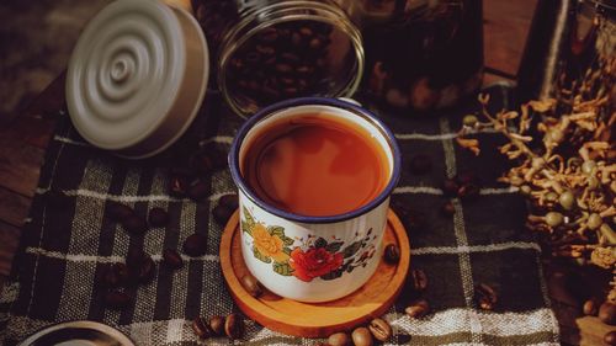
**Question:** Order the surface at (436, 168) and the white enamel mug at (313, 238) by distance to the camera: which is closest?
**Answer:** the white enamel mug at (313, 238)

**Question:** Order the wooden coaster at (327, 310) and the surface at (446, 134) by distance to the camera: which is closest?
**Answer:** the wooden coaster at (327, 310)

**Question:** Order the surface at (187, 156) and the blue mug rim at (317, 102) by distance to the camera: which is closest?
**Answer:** the blue mug rim at (317, 102)

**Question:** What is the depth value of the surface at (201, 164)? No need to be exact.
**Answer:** about 0.62 m

